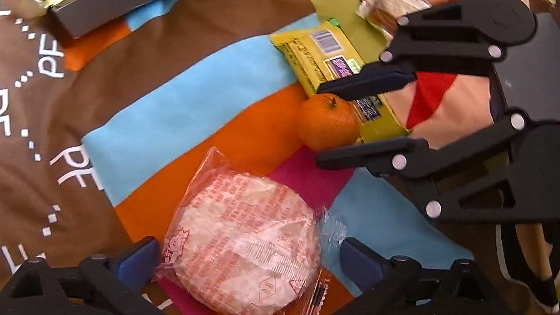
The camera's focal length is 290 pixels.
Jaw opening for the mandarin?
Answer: About 34 millimeters.
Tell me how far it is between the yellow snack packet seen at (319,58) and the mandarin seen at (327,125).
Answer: About 68 millimeters.
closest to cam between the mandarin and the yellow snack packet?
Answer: The mandarin.
